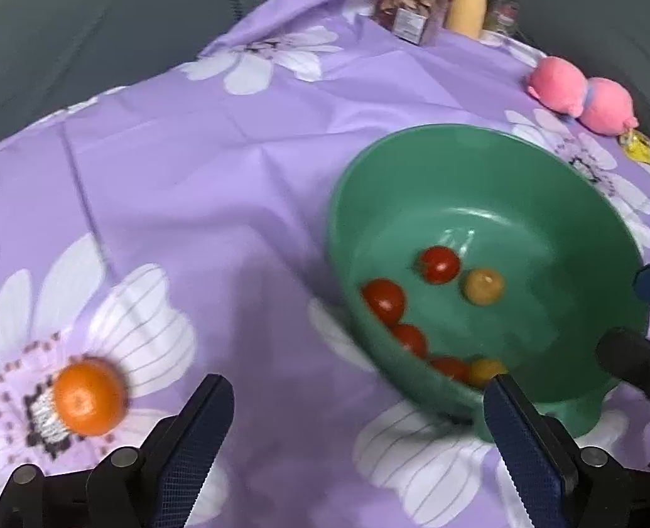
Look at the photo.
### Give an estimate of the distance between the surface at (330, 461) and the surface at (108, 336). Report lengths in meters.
0.152 meters

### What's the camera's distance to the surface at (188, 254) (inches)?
9.4 inches

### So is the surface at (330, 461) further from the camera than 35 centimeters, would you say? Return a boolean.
false

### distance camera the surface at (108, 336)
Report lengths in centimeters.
21.1 centimeters

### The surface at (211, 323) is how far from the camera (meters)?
0.225 meters

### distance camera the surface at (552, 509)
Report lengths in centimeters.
5.6 centimeters

